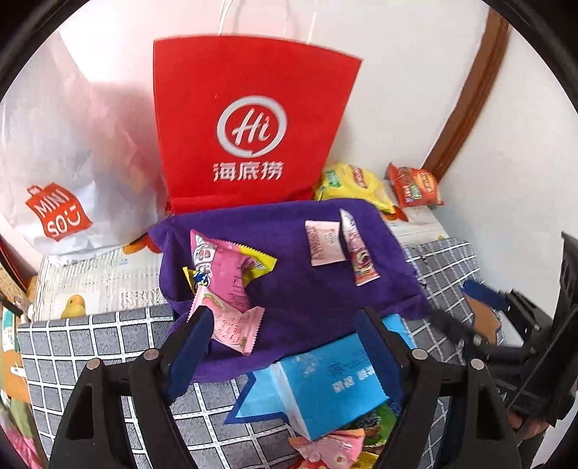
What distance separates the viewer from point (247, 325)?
209 mm

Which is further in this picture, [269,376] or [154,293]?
[154,293]

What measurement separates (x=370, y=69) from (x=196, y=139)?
341 millimetres

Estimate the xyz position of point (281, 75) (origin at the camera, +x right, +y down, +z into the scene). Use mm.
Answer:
(-3, -189, 184)

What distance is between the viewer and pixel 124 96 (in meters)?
0.196

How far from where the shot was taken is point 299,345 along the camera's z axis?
215 millimetres

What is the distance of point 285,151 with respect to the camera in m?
0.275

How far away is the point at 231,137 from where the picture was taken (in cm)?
23.7

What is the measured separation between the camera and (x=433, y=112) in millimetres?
399

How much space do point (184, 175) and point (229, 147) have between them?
0.070 metres

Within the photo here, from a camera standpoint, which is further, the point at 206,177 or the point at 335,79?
the point at 206,177

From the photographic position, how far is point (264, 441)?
17.1cm

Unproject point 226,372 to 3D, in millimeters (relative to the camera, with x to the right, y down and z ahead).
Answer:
(-57, 120, 189)

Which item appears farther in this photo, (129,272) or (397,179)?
(397,179)

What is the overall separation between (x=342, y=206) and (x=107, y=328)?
399mm

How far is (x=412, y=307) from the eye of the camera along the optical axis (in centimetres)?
27.6

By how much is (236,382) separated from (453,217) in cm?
71.0

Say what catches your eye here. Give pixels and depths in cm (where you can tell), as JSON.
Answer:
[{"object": "long wafer packet", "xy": [357, 253], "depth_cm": 32.2}, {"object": "pale pink packet", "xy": [323, 242], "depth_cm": 32.6}, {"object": "red paper bag", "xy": [249, 134], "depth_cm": 24.1}, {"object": "purple towel", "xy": [306, 289], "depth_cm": 29.1}, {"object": "blue carton", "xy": [324, 375], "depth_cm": 17.9}, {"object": "white Miniso bag", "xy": [54, 173]}]
